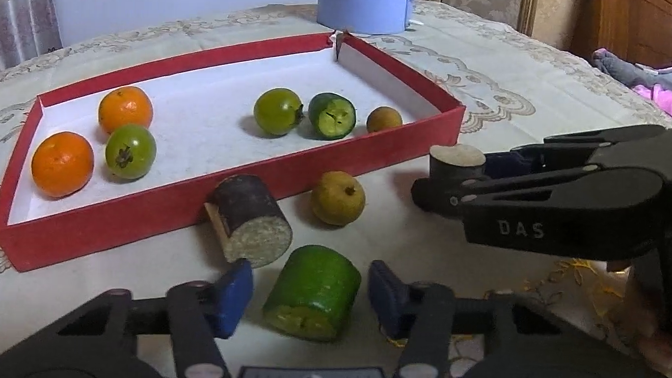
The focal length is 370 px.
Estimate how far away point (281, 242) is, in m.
0.170
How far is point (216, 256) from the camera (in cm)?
17.6
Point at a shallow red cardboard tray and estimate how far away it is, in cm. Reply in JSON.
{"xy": [62, 232], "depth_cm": 15.2}
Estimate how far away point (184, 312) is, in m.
0.083
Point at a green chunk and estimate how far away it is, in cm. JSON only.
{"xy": [310, 301], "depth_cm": 13.0}
